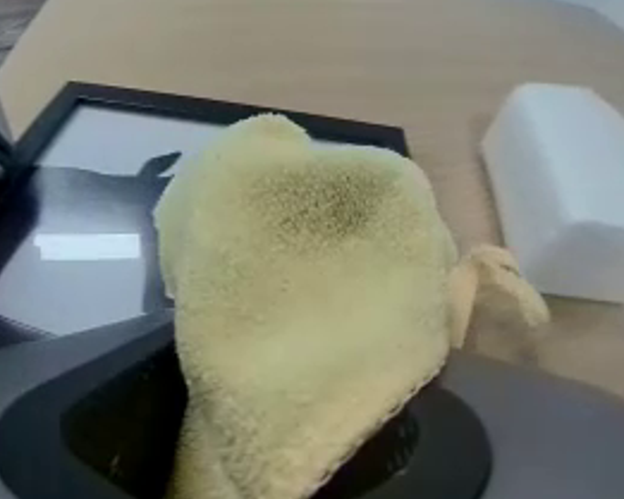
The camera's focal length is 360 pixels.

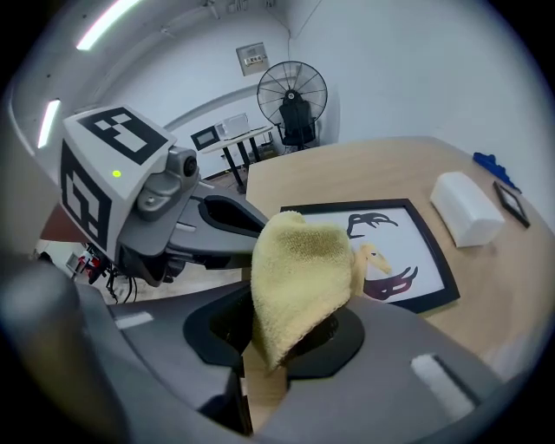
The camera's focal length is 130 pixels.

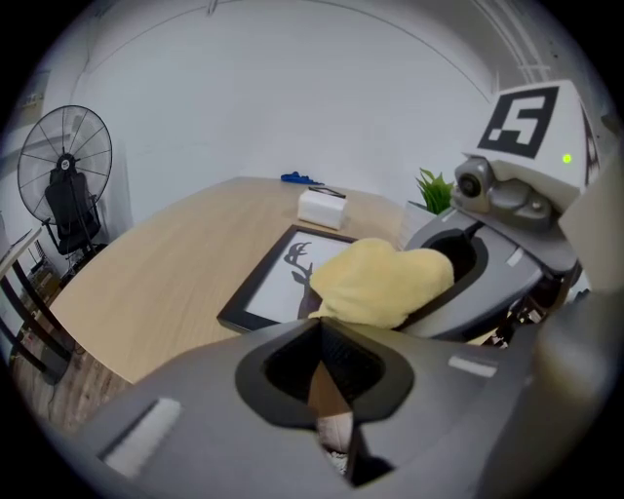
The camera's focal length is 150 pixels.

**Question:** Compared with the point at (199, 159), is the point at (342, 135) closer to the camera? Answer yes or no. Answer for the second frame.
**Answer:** Yes.

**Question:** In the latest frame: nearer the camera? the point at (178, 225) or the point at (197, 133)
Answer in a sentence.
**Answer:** In the comparison between the point at (178, 225) and the point at (197, 133), the closer to the camera is the point at (178, 225).

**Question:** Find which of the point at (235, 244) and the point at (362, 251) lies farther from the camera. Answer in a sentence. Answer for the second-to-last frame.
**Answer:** Of the two, the point at (235, 244) and the point at (362, 251), the farther is the point at (362, 251).

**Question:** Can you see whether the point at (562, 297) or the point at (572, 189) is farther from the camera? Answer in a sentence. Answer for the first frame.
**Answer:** Between the point at (562, 297) and the point at (572, 189), the one lying at greater depth is the point at (562, 297).

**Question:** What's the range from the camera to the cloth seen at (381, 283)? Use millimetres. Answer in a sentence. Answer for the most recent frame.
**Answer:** The z-distance from the camera to the cloth seen at (381, 283) is 73 millimeters.

